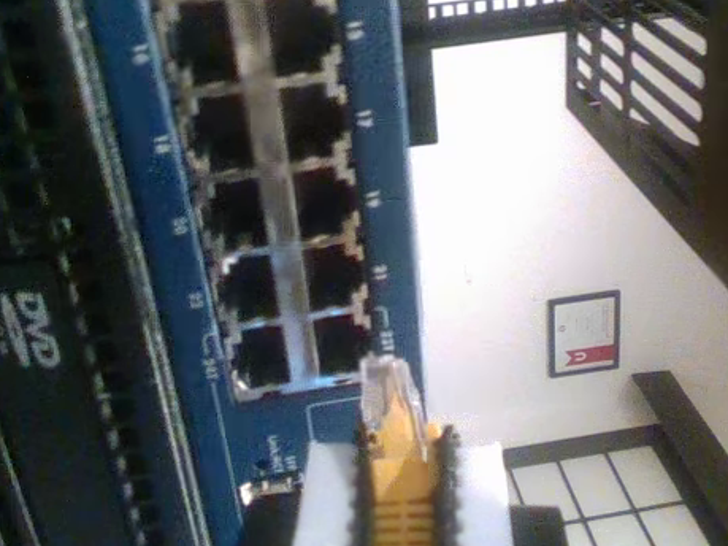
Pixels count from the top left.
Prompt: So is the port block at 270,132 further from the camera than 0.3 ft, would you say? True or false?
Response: true

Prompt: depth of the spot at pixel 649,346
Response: 19.7 ft

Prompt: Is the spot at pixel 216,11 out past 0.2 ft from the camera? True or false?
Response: true

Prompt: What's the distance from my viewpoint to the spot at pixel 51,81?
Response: 0.4 ft

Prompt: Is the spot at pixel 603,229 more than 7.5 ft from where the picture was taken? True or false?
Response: true

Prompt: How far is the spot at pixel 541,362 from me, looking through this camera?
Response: 19.3 ft

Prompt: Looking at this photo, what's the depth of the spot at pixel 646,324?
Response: 19.4 ft

